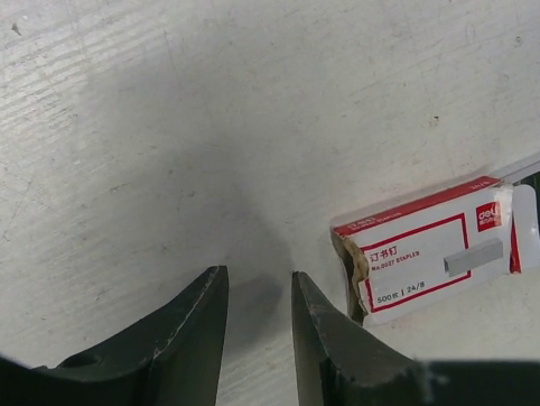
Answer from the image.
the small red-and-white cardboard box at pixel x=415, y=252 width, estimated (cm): 3.9
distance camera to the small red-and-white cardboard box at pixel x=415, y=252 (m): 0.155
